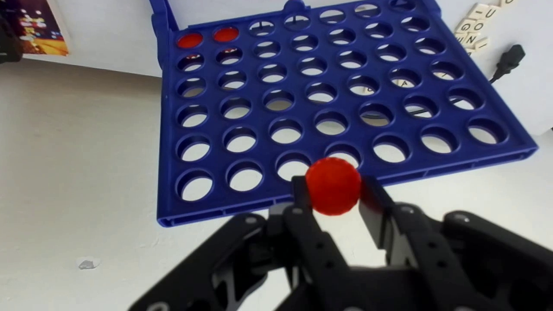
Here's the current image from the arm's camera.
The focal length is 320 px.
As the crow flies, pixel [359, 251] to the solid red-orange disc near [333, 186] is 32.4 cm.
Pixel [97, 104] is at a depth of 41.1 cm.
The distance from the camera to the solid red-orange disc near [333, 186] is 16.0 cm.
Measured point to point, pixel [6, 128] and pixel [97, 104] are 9.8 cm apart.
